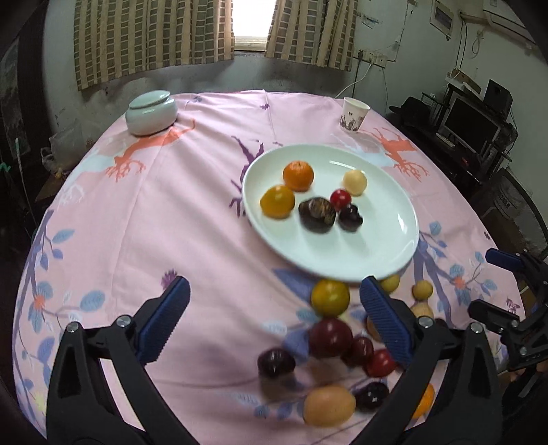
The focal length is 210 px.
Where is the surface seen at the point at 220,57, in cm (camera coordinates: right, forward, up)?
(-26.5, 78.9, 78.6)

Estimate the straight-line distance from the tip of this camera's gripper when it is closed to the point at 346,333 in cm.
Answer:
9.4

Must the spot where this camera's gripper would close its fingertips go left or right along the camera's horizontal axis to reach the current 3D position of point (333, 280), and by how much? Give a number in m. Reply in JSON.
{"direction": "right", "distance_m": 0.057}

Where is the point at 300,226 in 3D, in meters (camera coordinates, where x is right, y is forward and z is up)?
(0.033, 0.264, -0.011)

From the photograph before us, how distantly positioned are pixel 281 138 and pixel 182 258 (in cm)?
32.4

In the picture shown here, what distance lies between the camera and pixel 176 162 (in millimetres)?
339

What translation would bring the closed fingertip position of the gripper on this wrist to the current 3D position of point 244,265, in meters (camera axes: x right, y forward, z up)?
(-0.033, 0.096, -0.018)

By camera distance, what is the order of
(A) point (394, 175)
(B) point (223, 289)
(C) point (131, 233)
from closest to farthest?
(B) point (223, 289) → (C) point (131, 233) → (A) point (394, 175)

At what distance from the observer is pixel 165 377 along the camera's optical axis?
0.133 m

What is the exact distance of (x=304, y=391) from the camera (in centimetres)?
14.0

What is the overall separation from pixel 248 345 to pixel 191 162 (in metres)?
0.297

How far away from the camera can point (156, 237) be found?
0.768ft

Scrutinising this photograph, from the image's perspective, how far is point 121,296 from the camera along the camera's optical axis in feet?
0.579

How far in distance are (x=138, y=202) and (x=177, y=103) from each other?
446mm

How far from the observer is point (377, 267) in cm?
22.7

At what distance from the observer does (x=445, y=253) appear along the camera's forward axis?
0.257 metres

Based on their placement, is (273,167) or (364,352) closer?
(364,352)

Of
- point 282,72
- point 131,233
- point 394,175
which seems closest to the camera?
point 131,233

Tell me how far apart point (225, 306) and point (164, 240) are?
0.113 m

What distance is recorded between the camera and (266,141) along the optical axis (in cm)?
40.9

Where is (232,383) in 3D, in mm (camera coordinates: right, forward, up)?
(-37, 141, -148)

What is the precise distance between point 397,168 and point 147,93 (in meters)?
0.616

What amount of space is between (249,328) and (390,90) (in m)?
1.554

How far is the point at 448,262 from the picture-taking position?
24.5 cm

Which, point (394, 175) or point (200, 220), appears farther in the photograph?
point (394, 175)

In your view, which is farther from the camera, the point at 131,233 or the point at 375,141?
the point at 375,141

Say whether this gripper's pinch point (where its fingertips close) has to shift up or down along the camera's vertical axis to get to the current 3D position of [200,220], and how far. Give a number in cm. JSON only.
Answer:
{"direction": "up", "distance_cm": 3.0}
